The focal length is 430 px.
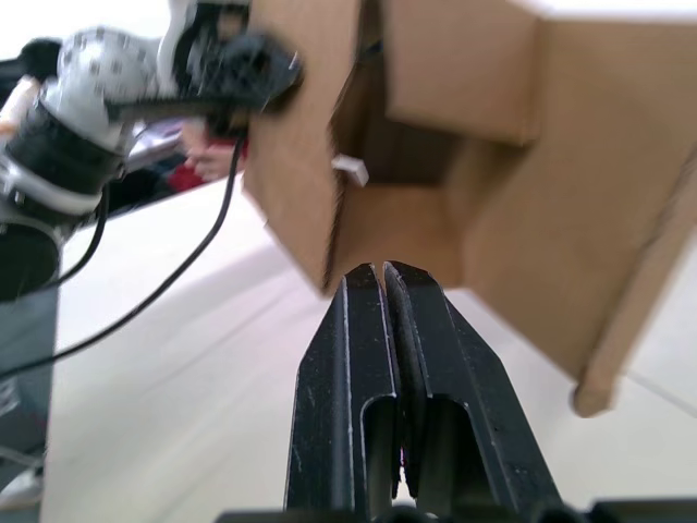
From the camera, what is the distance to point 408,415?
6.3cm

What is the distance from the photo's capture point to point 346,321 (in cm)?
7.1

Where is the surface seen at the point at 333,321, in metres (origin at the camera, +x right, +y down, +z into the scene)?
(-0.003, 0.011, 0.073)

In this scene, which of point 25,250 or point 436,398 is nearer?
point 436,398

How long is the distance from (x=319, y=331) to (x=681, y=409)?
29.5 cm

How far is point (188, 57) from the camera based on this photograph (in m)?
0.225

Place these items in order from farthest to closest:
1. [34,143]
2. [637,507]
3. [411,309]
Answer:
[34,143] → [411,309] → [637,507]

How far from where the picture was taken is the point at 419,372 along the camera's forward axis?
6.2cm

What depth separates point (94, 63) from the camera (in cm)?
23.7

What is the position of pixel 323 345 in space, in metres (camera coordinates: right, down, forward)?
(-0.004, 0.014, 0.069)

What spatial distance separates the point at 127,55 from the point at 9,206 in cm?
11.8

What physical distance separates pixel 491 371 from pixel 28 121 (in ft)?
0.961

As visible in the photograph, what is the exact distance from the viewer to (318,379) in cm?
6.3

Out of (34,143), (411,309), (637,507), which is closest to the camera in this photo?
(637,507)

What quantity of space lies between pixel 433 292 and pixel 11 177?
285 mm

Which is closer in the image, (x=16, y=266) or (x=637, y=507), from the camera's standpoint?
(x=637, y=507)

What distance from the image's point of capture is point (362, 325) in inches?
2.75

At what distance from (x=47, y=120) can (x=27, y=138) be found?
17 mm

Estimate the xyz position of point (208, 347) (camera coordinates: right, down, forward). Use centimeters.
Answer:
(-13.1, 8.2, 39.8)

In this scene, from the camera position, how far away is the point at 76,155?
0.834ft

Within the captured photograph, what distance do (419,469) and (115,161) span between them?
0.903ft

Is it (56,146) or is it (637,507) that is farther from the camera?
(56,146)

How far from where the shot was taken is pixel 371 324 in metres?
0.070
